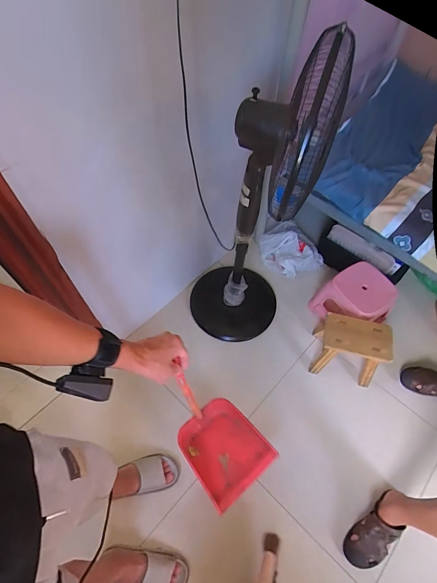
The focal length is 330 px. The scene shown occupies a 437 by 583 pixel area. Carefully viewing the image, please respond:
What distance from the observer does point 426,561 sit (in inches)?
47.70

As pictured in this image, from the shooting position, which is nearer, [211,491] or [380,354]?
[211,491]

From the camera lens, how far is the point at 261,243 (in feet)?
5.640

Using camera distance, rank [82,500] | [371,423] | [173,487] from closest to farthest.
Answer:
[82,500] → [173,487] → [371,423]

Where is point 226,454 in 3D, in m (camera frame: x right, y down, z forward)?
(0.025, 0.544, 1.097)

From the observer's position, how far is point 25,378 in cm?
113.6

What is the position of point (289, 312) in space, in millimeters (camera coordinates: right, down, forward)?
(353, 104, 1640)

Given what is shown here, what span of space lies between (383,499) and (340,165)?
119.2 cm

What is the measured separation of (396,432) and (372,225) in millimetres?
783

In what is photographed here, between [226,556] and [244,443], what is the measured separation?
0.443 metres

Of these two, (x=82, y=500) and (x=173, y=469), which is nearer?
(x=82, y=500)

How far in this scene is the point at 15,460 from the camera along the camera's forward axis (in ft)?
1.204

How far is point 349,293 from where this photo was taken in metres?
1.408

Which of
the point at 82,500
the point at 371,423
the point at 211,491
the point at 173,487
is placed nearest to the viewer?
the point at 82,500

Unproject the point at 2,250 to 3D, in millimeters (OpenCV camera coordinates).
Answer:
(-503, -96, 764)

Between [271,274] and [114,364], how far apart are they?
141.2 cm

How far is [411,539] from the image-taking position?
126.1 cm

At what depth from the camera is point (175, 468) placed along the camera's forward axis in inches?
46.00

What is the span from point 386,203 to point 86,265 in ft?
3.779

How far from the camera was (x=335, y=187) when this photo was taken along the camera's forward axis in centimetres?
125.8

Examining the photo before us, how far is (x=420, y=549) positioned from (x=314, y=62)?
1.652 meters

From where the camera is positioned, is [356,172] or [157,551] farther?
[356,172]

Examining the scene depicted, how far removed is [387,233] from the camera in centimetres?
119.4
